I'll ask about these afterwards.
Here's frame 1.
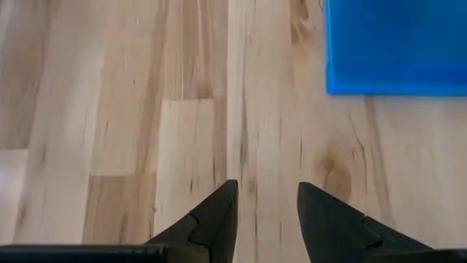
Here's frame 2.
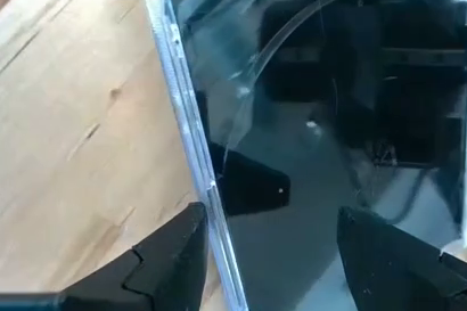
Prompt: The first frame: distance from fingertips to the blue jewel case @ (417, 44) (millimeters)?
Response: 142 millimetres

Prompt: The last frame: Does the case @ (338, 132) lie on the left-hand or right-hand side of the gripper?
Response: right

